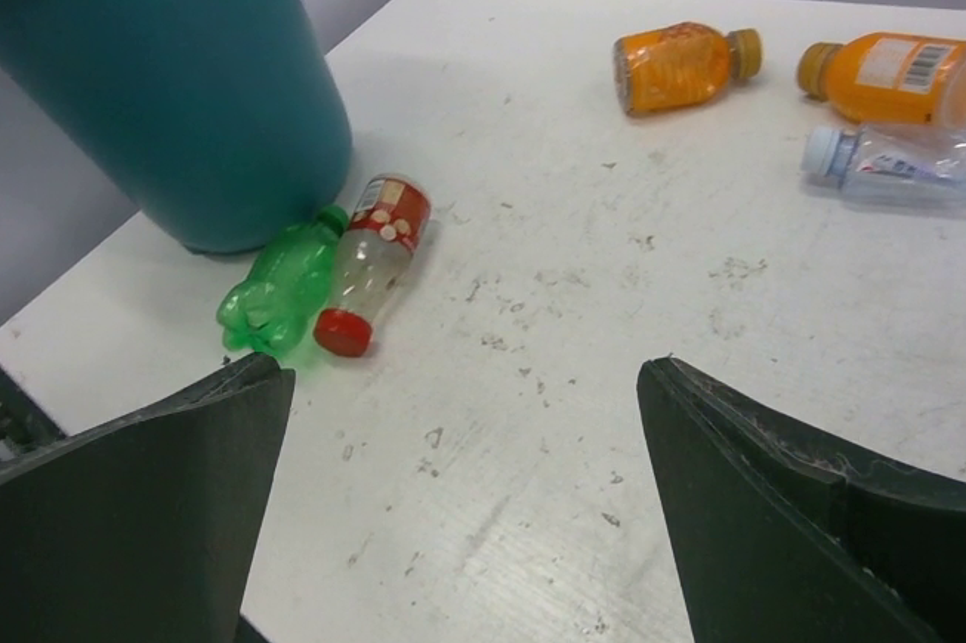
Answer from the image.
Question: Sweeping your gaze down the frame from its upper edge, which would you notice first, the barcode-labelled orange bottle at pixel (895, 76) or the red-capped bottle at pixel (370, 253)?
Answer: the barcode-labelled orange bottle

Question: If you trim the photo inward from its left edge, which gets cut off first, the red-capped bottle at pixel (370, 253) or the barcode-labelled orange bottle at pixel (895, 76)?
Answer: the red-capped bottle

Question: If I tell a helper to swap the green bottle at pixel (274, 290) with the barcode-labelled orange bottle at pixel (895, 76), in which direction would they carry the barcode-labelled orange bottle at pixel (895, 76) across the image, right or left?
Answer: left

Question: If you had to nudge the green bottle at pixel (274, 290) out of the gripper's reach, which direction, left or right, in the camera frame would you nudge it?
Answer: left

